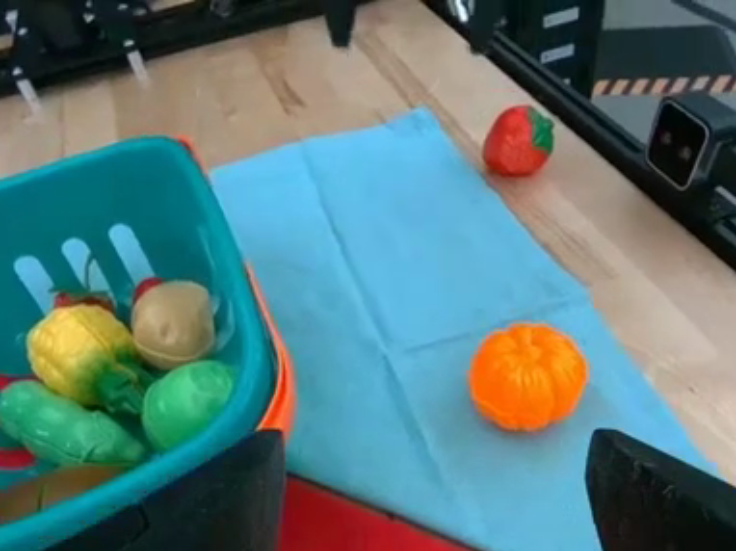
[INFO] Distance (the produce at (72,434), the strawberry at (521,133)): 31.8 cm
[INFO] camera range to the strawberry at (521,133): 40.5 cm
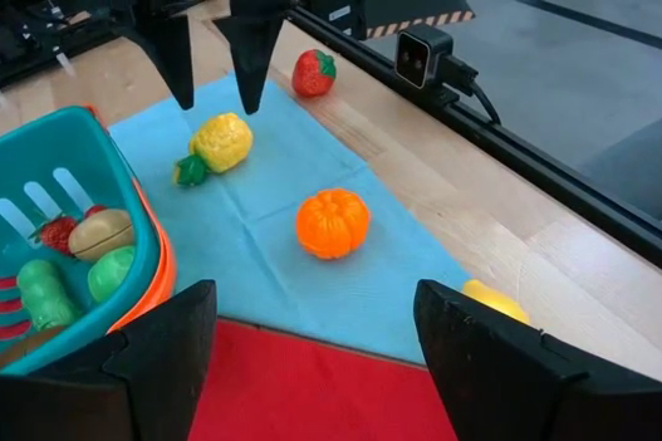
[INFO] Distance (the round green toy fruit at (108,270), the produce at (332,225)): 15.1 cm
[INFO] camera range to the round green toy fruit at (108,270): 26.8 cm
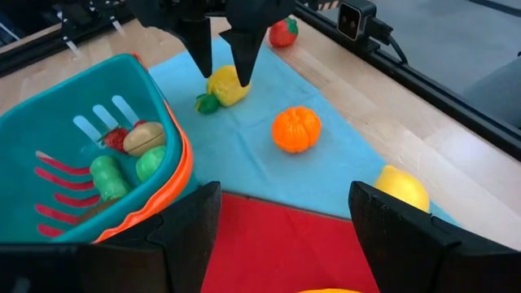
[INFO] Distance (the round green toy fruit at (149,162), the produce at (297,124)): 15.5 cm
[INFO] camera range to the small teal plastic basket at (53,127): 32.1 cm
